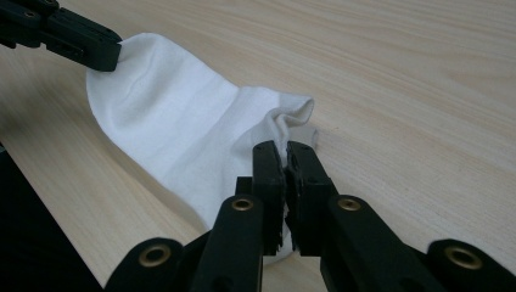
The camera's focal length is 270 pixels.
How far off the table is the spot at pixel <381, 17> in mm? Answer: 0
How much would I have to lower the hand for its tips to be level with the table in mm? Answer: 52
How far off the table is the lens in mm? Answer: 153
